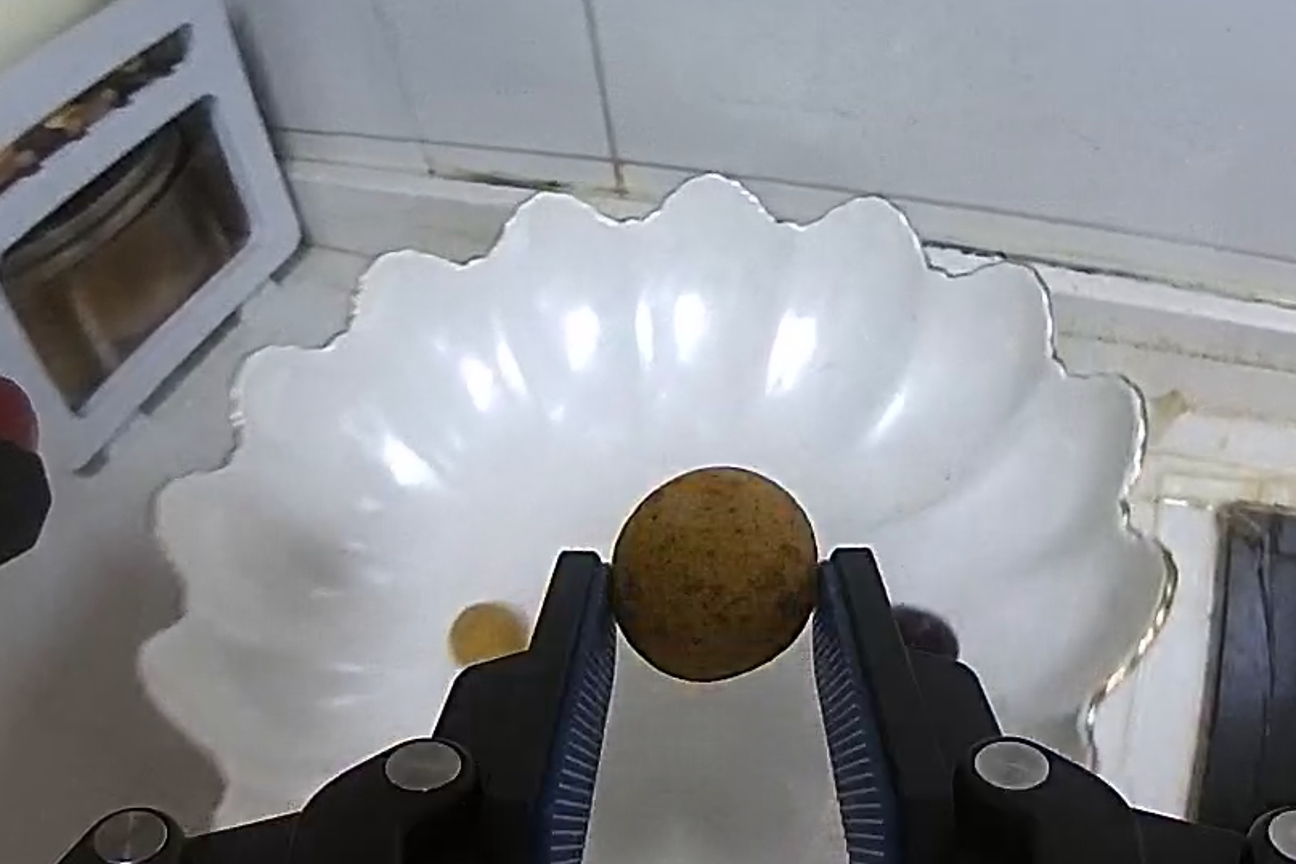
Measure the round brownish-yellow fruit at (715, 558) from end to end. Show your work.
True size: about 2.6 cm
Edge pixels: (715, 468), (715, 681)
Size in pixels = 681 - 468 = 213 px
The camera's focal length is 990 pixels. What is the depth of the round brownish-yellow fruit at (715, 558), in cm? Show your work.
Distance from the camera = focal length * true size / size in pixels = 990 * 2.6 / 213 = 12.1 cm
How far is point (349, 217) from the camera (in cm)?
47.3
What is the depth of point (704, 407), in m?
0.35
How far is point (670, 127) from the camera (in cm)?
38.6
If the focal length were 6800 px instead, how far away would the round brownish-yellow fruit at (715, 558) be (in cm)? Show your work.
Distance from the camera = focal length * true size / size in pixels = 6800 * 2.6 / 213 = 83.0 cm
